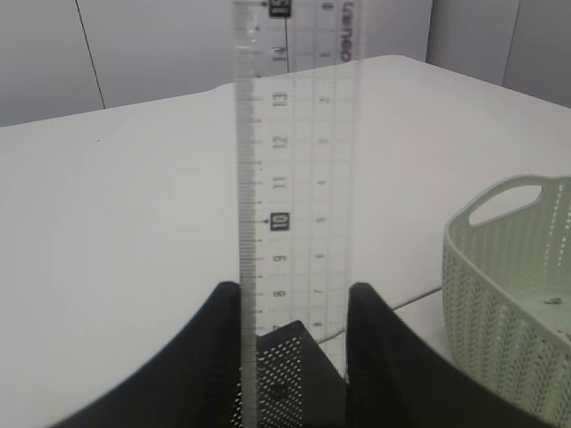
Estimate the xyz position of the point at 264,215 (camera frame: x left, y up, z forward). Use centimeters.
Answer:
(0.5, -0.4, 10.6)

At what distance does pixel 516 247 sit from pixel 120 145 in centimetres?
50.8

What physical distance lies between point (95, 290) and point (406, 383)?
0.34 meters

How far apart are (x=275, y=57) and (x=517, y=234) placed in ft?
0.89

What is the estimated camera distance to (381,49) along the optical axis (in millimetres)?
1043

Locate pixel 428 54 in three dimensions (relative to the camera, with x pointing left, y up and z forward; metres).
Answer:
(-0.367, 0.373, 1.137)

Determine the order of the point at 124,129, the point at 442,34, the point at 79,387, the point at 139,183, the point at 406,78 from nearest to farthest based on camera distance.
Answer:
the point at 79,387, the point at 139,183, the point at 124,129, the point at 406,78, the point at 442,34

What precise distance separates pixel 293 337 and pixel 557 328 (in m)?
0.27

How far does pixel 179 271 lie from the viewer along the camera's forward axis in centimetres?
37.8

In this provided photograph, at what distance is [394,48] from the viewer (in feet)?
3.47

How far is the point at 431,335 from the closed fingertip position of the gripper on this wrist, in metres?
0.22

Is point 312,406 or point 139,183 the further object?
point 139,183

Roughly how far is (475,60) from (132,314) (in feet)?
3.27

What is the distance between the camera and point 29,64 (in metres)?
0.74

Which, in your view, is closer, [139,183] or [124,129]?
[139,183]

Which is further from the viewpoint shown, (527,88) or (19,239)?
(527,88)

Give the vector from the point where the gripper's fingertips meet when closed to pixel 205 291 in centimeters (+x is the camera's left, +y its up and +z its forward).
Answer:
(6.7, -4.2, 23.5)

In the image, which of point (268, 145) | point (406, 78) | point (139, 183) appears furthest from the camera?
point (406, 78)

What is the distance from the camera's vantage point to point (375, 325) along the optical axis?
9.3 cm

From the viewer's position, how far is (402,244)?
0.40 meters

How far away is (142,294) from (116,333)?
40 mm

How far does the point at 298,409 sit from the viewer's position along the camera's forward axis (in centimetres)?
11.7

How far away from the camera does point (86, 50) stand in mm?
772

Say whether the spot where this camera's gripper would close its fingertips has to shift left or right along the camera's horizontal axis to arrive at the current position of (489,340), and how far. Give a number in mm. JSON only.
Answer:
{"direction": "right", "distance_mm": 106}

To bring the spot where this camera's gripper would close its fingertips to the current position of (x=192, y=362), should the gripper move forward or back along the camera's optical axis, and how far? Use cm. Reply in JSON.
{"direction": "back", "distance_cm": 4.0}

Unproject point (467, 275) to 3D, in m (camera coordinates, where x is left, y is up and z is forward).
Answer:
(-0.097, -0.041, 0.237)

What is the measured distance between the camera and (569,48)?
2.830 ft
